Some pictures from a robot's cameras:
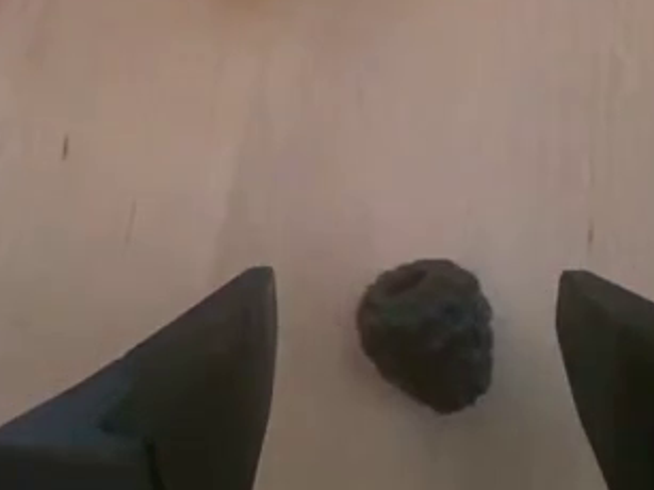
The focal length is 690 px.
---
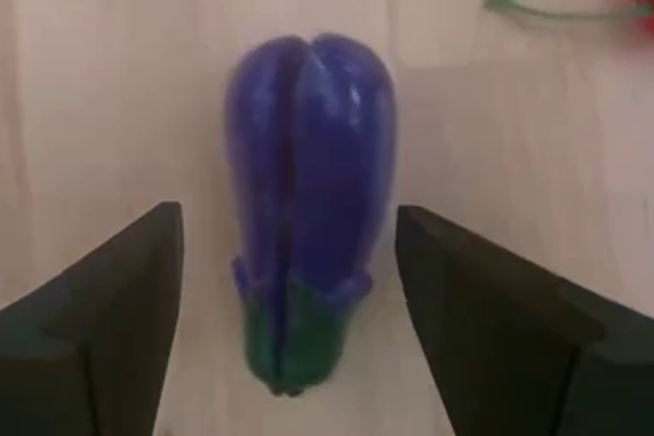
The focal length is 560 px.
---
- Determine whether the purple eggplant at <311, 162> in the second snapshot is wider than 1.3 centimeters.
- yes
